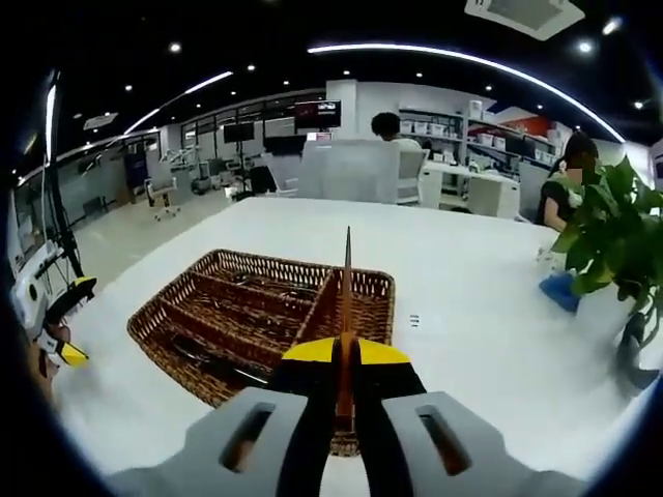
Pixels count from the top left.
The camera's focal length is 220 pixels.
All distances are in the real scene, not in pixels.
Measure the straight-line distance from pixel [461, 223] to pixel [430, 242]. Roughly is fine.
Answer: 7in
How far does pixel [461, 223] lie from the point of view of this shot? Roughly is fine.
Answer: 22in
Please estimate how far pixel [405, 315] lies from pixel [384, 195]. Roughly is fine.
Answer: 29in
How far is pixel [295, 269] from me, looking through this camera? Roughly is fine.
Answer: 14in
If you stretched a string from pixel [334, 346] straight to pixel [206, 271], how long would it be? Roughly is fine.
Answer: 15in
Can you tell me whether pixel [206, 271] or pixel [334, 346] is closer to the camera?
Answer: pixel [334, 346]
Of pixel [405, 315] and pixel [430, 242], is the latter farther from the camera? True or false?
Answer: true
